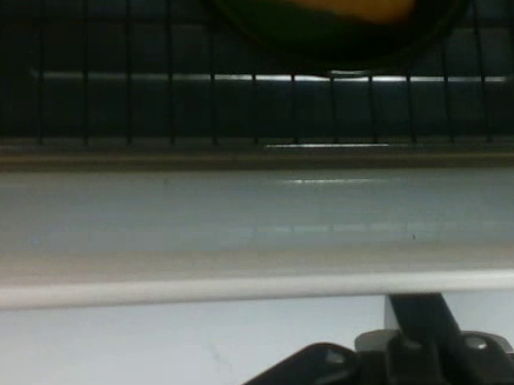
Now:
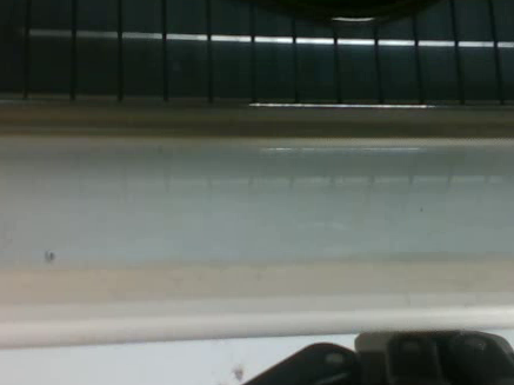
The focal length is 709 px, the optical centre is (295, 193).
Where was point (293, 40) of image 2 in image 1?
[292, 78]
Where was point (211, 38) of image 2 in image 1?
[214, 77]
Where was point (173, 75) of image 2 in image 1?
[179, 115]
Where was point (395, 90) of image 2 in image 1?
[389, 126]
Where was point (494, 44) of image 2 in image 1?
[482, 79]
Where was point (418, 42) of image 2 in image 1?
[409, 79]
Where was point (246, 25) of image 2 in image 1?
[247, 67]
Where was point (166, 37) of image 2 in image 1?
[172, 77]
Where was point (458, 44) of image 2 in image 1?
[447, 79]
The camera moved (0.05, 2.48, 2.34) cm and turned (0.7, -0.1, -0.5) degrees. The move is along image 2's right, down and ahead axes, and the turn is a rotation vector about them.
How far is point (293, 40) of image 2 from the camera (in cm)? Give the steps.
Same point in image 1: (292, 78)
Lens distortion: small
Without the rotation = (292, 78) rotated by (-0.7, 0.1, 0.5) degrees = (294, 87)
Disparity in y = 87 - 40 = 47 px
Pixels from centre = 87 - 193 = -106 px
Depth = (focal length · move down - pixels from centre · move ahead) / disparity = (709 · 2.48 - (-106) · 2.34) / 47 = (1758.32 - (-248.04)) / 47 = 2006.36 / 47 = 42.7 cm
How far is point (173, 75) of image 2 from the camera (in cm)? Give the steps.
Same point in image 1: (179, 115)
Lens distortion: small
Without the rotation = (179, 115) rotated by (-0.7, 0.1, 0.5) degrees = (181, 123)
Disparity in y = 123 - 75 = 48 px
Pixels from centre = 123 - 193 = -70 px
Depth = (focal length · move down - pixels from centre · move ahead) / disparity = (709 · 2.48 - (-70) · 2.34) / 48 = (1758.32 - (-163.8)) / 48 = 1922.12 / 48 = 40.0 cm
